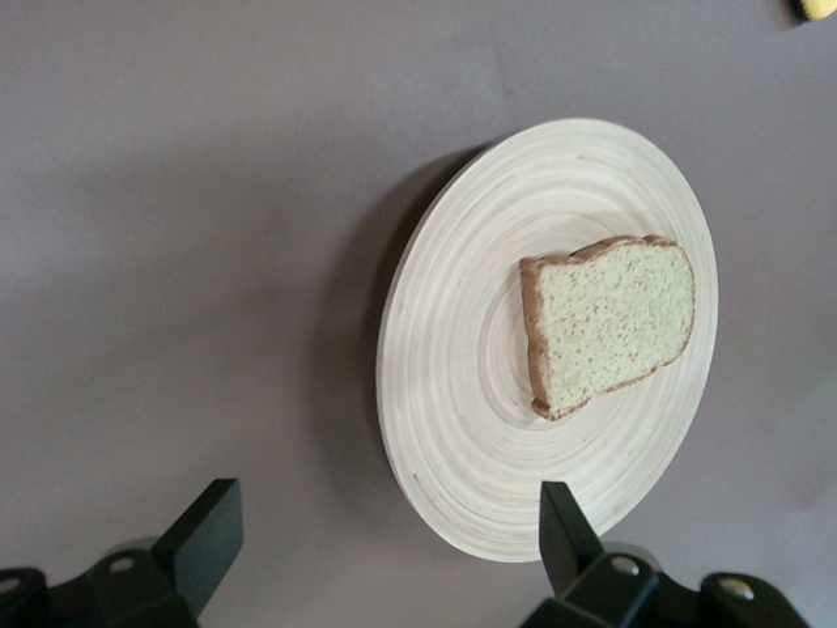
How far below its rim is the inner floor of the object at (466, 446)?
3.0 centimeters
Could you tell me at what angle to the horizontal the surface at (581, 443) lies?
14°
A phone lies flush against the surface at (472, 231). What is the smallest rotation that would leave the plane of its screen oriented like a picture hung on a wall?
69°
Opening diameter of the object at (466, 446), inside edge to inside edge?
28.4 centimeters
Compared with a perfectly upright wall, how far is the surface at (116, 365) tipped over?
90°
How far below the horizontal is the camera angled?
60°
